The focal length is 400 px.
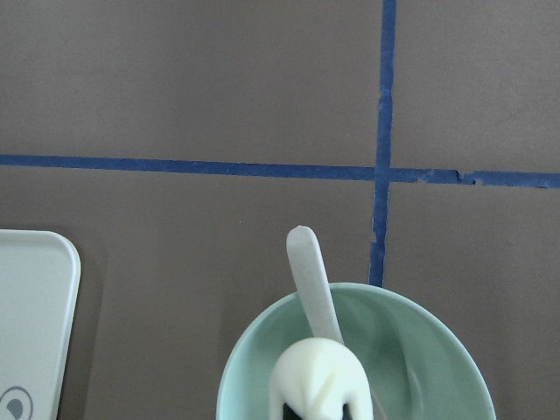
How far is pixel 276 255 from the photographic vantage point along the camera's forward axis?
11.17 inches

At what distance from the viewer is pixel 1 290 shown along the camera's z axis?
32.7cm

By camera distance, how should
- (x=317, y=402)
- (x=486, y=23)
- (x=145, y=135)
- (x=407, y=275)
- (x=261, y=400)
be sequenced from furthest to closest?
(x=145, y=135) > (x=486, y=23) > (x=407, y=275) > (x=261, y=400) > (x=317, y=402)

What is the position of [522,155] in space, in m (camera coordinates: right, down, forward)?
(0.157, -0.035, 0.262)

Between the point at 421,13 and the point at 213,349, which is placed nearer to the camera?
the point at 213,349

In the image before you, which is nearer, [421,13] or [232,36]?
[421,13]

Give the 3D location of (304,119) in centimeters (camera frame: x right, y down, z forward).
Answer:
(1.7, -6.7, 30.2)

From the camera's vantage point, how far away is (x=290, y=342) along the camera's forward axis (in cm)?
24.2

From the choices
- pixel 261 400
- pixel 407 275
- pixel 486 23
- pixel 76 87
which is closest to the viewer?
pixel 261 400

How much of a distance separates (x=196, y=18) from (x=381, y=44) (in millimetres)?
159

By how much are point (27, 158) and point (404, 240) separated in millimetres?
322

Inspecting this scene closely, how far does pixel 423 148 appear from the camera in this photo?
0.909 feet

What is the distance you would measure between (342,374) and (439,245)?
0.400ft

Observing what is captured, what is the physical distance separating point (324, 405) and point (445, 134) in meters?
0.198

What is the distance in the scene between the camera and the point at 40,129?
357mm

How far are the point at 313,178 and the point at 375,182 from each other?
0.143 ft

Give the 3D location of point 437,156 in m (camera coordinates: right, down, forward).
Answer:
(0.106, -0.036, 0.274)

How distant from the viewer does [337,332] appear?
0.227m

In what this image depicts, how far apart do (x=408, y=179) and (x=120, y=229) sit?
0.219m

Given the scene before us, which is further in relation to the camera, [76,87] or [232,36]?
[76,87]

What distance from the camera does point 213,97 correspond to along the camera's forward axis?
324mm

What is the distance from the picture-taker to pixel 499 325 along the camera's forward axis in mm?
243

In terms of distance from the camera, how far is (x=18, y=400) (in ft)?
0.976
